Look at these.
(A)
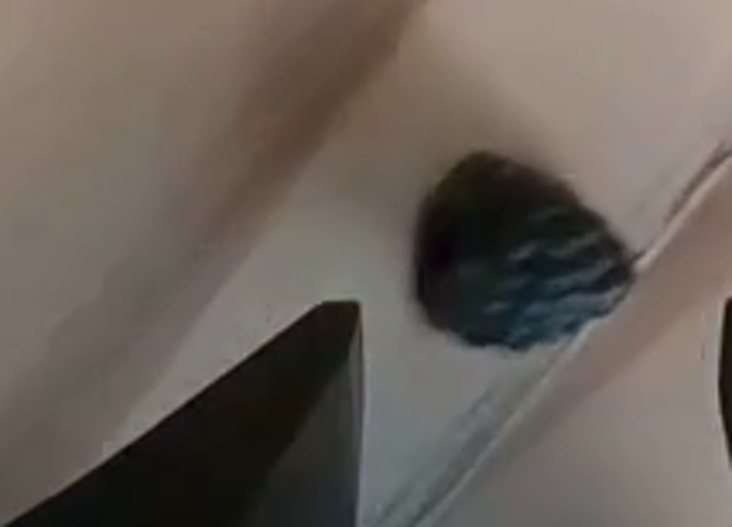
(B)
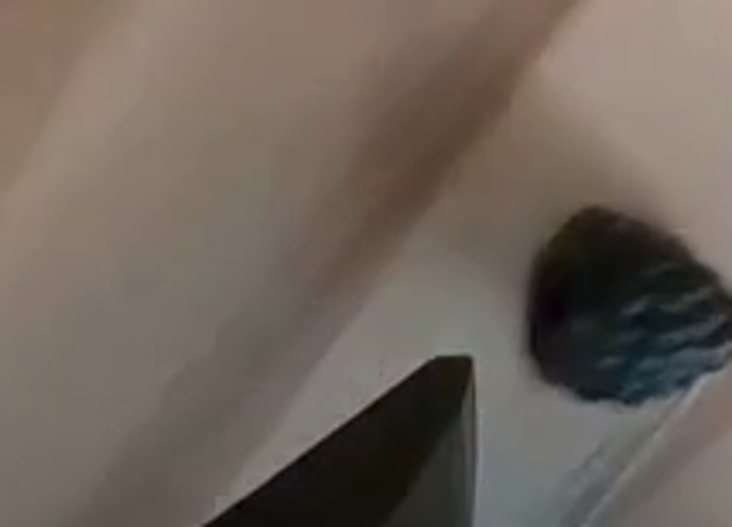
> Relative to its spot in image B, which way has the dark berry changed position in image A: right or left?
Left
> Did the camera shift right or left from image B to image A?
Right
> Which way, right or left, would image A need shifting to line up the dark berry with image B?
Right
